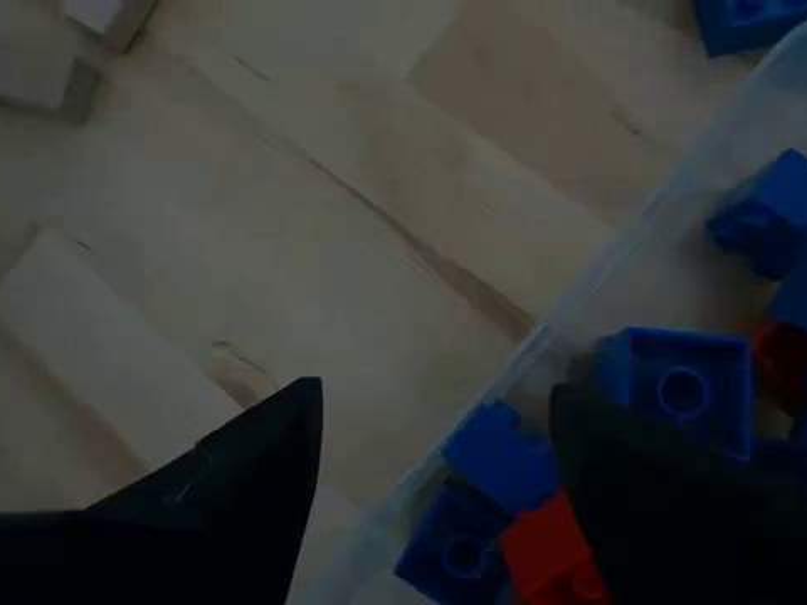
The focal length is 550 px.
Question: If a scanner read this picture from top to bottom, which of the small blue block at (451, 565) or the blue brick at (796, 195) would get scanned first?
Answer: the blue brick

Question: With pixel columns counted from the left edge, is the blue brick at (796, 195)'s column minus the centre column positive or negative?
Answer: positive

Question: Scanning the image from right to left, is the red block at (557, 578) passed before the blue brick at (796, 195)?
Answer: no

